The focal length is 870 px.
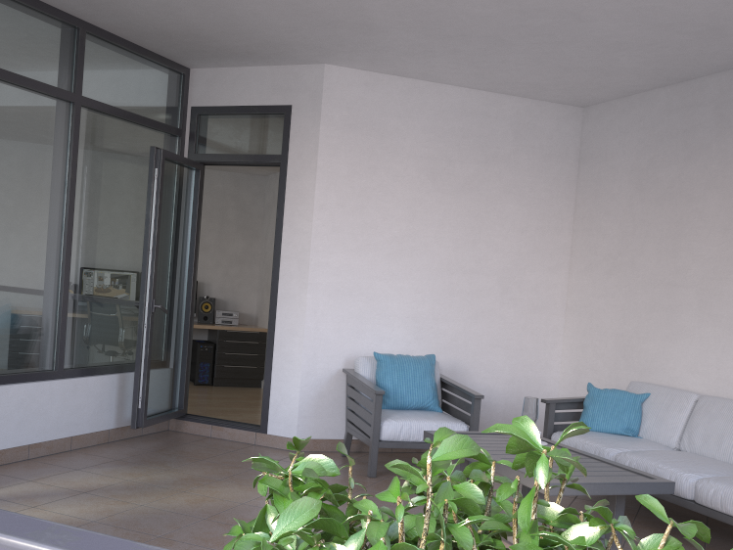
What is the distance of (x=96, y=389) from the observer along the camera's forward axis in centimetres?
604

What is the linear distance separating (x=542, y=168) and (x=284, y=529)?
6693mm

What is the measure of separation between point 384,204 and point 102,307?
2.24 metres

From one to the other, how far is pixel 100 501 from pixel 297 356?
85.1 inches

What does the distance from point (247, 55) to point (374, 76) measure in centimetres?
97

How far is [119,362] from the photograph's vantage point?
637cm

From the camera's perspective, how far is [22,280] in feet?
17.8

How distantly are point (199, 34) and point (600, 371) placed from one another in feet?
12.9

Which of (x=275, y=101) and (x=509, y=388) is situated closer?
(x=275, y=101)

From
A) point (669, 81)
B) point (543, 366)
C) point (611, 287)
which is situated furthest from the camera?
point (543, 366)

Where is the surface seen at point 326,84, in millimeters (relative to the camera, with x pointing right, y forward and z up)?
(-300, 6498, 1408)

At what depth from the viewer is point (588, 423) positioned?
5999 mm

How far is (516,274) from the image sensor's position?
23.5 ft

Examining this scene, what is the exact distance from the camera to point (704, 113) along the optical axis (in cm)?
611

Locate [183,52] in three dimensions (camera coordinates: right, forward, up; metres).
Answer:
(-1.35, 6.44, 1.64)

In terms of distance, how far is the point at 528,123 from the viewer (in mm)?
7174

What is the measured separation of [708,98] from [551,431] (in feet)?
8.24

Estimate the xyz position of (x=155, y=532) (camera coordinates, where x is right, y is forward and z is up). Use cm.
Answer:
(-104, 417, -127)

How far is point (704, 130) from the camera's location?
6.09 metres

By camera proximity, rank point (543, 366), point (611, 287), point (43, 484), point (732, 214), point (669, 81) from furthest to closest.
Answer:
point (543, 366)
point (611, 287)
point (669, 81)
point (732, 214)
point (43, 484)

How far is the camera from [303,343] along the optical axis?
647 centimetres

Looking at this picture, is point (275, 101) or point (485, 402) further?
point (485, 402)

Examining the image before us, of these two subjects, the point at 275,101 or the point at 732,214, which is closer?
the point at 732,214
